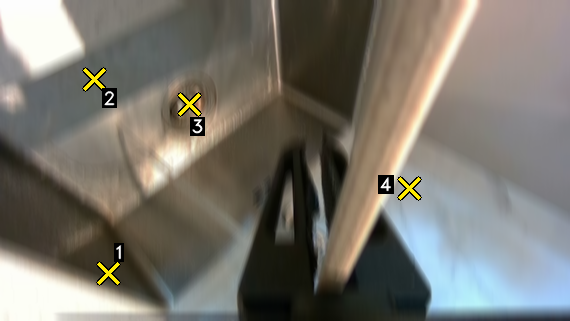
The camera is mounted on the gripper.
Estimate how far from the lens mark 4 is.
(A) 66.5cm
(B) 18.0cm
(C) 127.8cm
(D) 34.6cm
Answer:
(A) 66.5cm
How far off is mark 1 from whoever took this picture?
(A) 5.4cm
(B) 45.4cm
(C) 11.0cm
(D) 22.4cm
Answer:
(B) 45.4cm
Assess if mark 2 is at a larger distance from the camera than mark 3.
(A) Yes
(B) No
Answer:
(B) No
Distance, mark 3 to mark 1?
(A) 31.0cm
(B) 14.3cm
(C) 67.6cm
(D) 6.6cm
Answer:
(A) 31.0cm
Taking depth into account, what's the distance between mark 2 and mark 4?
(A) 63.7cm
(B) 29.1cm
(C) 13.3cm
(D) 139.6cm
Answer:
(A) 63.7cm
